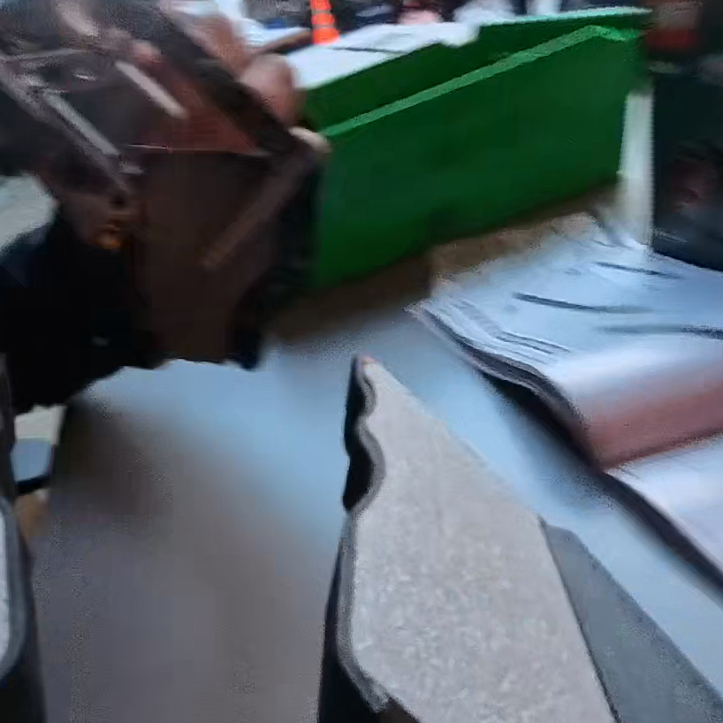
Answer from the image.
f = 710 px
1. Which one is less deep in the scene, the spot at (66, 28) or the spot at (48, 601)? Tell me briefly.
Should be the spot at (66, 28).
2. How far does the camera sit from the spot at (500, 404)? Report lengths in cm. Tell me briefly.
About 35.2 centimeters.
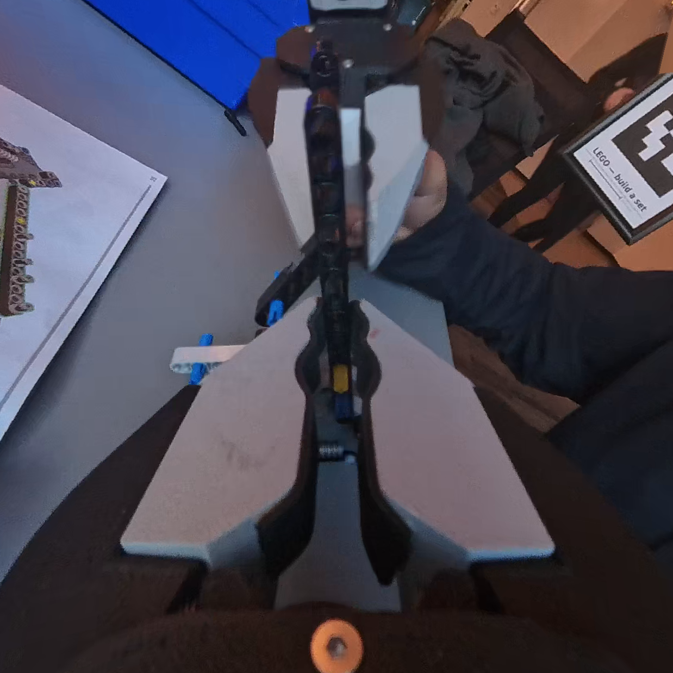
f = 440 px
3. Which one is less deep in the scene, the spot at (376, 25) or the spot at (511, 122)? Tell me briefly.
Should be the spot at (376, 25).
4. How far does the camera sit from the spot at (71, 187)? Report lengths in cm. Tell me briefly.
About 22.3 centimeters.
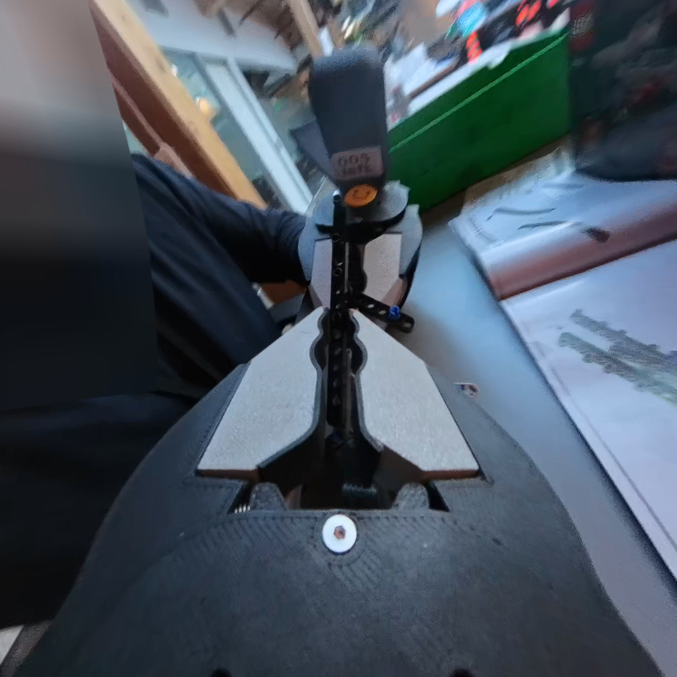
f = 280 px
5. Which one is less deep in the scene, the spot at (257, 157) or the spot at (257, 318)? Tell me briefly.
Should be the spot at (257, 318).
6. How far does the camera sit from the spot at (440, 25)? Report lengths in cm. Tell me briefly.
About 432.7 centimeters.
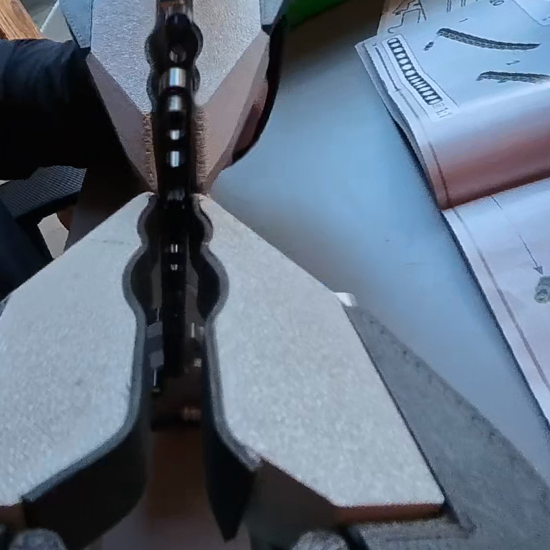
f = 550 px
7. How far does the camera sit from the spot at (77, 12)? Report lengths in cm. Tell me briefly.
About 19.3 centimeters.
